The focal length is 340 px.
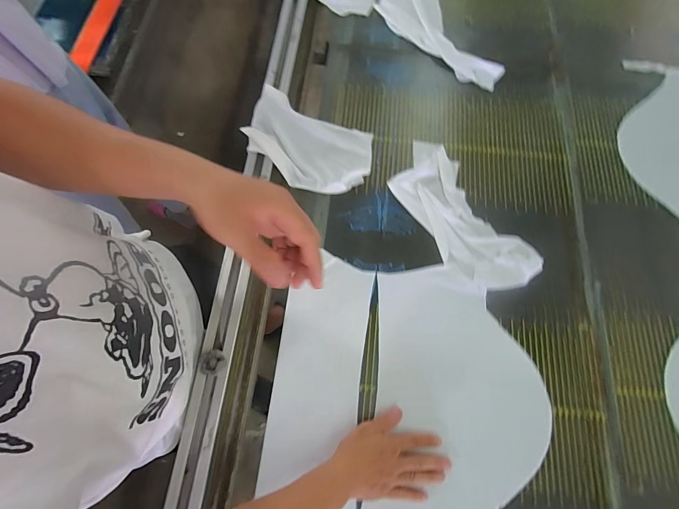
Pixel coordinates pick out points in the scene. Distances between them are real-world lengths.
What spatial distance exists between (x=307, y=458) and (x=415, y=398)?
203mm

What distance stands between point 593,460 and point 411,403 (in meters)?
0.283

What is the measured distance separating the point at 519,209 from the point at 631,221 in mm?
260

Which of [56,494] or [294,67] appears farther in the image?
[294,67]

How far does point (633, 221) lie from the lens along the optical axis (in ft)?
2.334

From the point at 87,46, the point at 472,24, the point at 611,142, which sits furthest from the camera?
the point at 87,46

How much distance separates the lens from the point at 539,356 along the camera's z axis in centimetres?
57.2

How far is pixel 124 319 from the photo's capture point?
0.314 meters

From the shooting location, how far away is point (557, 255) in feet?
2.058

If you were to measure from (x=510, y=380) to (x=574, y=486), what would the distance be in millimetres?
167

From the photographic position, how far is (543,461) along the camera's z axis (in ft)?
1.694

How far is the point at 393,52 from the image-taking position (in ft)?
2.689

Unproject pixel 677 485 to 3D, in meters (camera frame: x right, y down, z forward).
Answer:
(0.524, 0.358, 0.522)

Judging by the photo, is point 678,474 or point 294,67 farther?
point 294,67

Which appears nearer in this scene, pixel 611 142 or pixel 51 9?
pixel 611 142

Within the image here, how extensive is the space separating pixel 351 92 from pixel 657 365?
777mm

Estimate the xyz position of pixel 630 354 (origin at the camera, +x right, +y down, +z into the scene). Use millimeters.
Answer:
(497, 172, 575)

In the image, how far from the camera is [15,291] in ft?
0.731

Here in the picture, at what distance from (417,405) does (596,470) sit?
278 mm

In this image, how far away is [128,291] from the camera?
0.334 m

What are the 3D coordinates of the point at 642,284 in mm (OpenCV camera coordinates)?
(652, 64, 724)

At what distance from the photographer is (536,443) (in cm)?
51.4

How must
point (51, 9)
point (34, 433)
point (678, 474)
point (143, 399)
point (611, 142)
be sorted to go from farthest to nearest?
point (51, 9) > point (611, 142) > point (678, 474) > point (143, 399) > point (34, 433)
